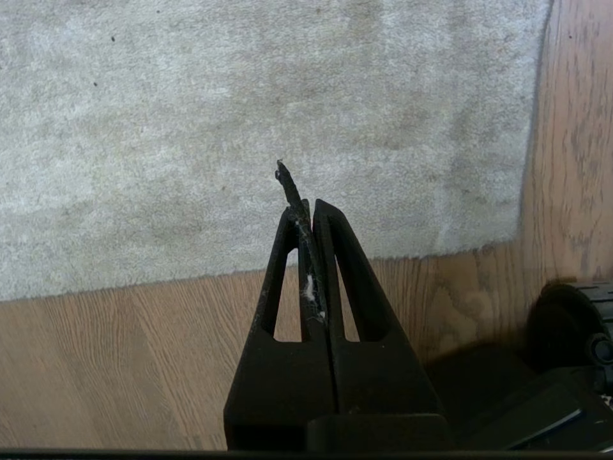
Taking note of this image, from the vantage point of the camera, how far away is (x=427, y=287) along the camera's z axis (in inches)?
21.43

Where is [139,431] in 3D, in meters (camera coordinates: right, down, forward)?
(-0.262, 0.316, 0.625)

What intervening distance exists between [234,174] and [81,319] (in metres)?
0.304

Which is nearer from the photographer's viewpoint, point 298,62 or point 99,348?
point 298,62

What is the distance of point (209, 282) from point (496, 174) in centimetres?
36.0

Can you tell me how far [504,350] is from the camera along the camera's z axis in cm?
51.9

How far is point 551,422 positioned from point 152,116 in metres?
0.464

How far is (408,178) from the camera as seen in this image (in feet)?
1.529

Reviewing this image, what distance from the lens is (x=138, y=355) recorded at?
569 millimetres

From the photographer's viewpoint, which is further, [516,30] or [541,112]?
[541,112]

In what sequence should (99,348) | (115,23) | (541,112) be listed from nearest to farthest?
1. (115,23)
2. (541,112)
3. (99,348)

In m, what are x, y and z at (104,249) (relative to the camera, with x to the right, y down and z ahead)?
(-0.250, 0.023, 0.493)

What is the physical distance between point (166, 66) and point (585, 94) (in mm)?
439

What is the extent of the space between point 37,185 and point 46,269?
0.113m

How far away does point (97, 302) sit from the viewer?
20.98 inches

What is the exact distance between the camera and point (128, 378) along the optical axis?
584 millimetres

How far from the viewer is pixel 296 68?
41.9 cm

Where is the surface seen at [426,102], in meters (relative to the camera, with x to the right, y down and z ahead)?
(0.122, -0.131, 0.436)

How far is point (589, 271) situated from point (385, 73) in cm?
36.7

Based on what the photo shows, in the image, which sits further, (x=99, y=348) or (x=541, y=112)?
(x=99, y=348)

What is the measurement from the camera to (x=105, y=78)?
414 millimetres

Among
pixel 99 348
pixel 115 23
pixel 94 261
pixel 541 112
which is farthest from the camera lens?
pixel 99 348

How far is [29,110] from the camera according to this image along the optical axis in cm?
42.4
